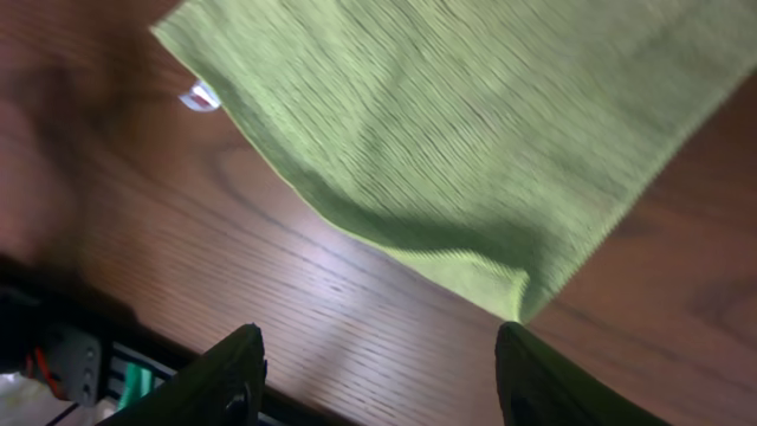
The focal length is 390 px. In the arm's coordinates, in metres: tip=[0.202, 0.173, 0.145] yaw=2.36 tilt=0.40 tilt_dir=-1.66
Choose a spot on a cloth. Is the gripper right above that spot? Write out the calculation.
Cloth: pixel (468, 123)
Where the gripper would land: (441, 237)
Offset right in the image ≈ 0.015 m
Offset up in the image ≈ 0.071 m
Image right, in the arm's axes = (cos(yaw), sin(yaw)) = (cos(2.36), sin(2.36)) = (-0.710, 0.704)
Image up, in the arm's axes = (-sin(yaw), cos(yaw)) = (-0.704, -0.710)
Move = offset right × image right + offset up × image up = 0.015 × (-0.710, 0.704) + 0.071 × (-0.704, -0.710) = (-0.061, -0.040) m
Target = tip + move = (0.202, 0.173) + (-0.061, -0.040) = (0.141, 0.133) m
Length of the move = √((-0.061)² + (-0.040)²) = 0.073 m
Lined up (within 0.02 m)? 0.073 ≥ 0.02, so no
